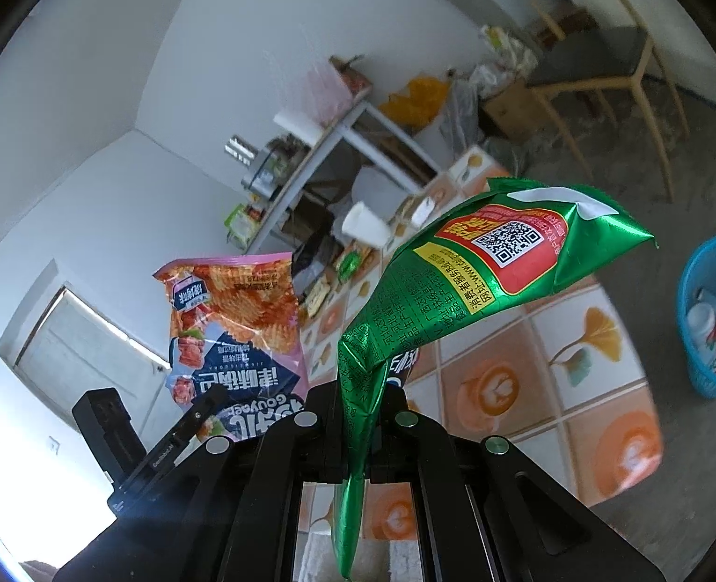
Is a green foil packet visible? yep
